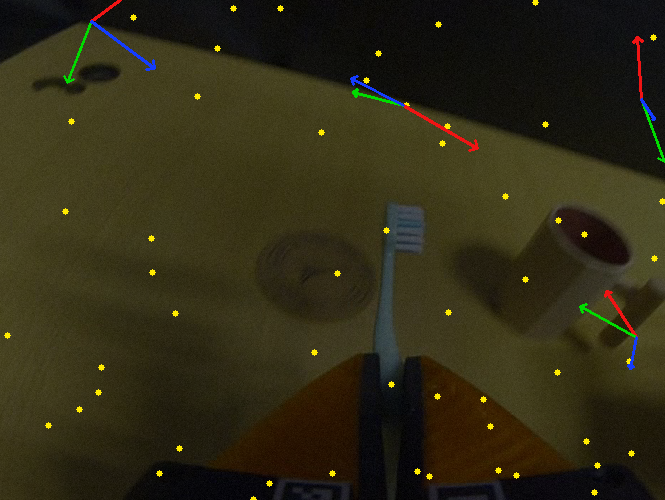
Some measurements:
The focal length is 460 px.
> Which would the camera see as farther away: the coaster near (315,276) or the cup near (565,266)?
When the coaster near (315,276) and the cup near (565,266) are compared by camera distance, the farther is the coaster.
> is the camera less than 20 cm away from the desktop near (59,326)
no
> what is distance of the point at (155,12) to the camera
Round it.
The point at (155,12) lies at roughly 52 cm from the camera.
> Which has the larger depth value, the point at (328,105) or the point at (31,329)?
In this photo, of the point at (328,105) and the point at (31,329), the more distant one is the point at (328,105).
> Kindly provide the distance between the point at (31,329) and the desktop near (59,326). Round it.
The distance of the point at (31,329) from the desktop near (59,326) is about 2 cm.
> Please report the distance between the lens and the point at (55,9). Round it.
From where the picture was taken, the point at (55,9) is about 50 cm away.
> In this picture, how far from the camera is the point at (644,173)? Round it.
The point at (644,173) has a depth from the camera of 62 cm.
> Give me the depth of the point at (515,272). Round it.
Judging by eye, the point at (515,272) is 34 cm from the camera.
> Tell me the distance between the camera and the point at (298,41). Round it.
In camera coordinates, the point at (298,41) has a depth of 54 cm.
